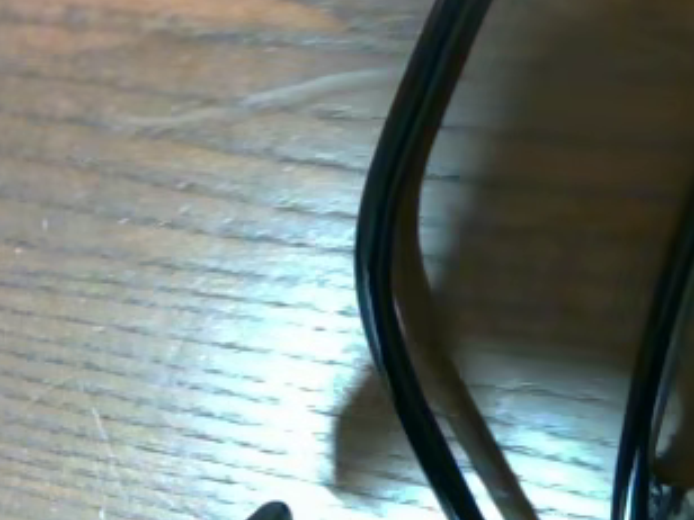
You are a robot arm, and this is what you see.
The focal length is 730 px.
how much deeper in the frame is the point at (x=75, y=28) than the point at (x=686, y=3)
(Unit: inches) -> 1.0 inches
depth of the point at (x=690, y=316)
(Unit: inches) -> 3.2 inches
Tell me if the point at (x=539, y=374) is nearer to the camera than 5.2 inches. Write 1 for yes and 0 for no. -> 1
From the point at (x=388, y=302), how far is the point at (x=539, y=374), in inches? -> 0.8 inches
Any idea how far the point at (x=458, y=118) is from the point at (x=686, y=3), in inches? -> 1.1 inches
